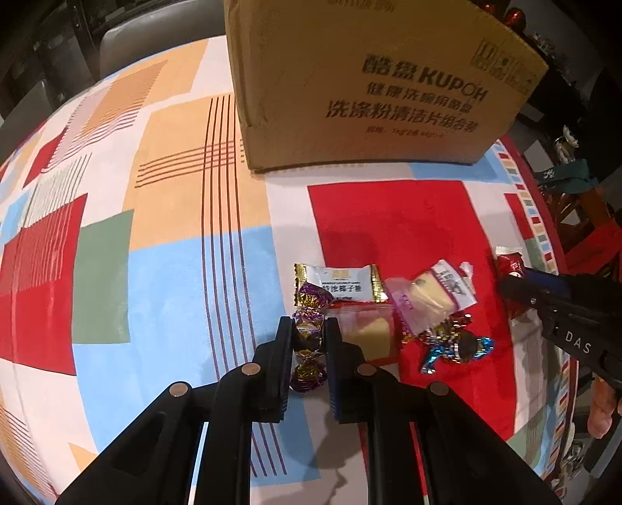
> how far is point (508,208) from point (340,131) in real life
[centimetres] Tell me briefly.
roughly 20.8 cm
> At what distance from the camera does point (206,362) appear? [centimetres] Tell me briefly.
About 12.7 cm.
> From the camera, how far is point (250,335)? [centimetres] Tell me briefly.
It's 13.5 cm away.
